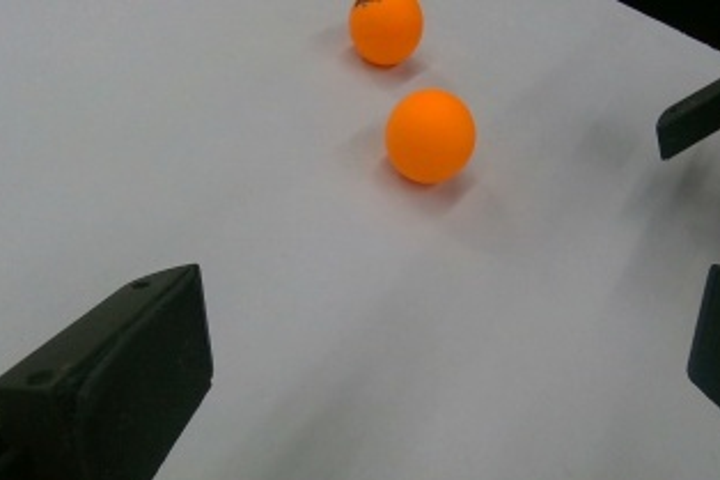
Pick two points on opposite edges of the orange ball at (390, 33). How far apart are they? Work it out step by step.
Physical size ≈ 3.6 cm
Opposite edges: (351, 33), (420, 33)
Size in the image = 420 − 351 = 69 px
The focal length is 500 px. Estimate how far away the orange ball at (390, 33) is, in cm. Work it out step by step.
Distance = focal length × physical size / size in the image = 500 × 3.6 / 69 = 26.1 cm
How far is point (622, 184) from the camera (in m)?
0.27
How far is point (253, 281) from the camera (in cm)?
18.4
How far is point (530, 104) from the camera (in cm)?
28.9
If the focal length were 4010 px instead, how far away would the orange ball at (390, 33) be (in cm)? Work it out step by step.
Distance = focal length × physical size / size in the image = 4010 × 3.6 / 69 = 209.2 cm
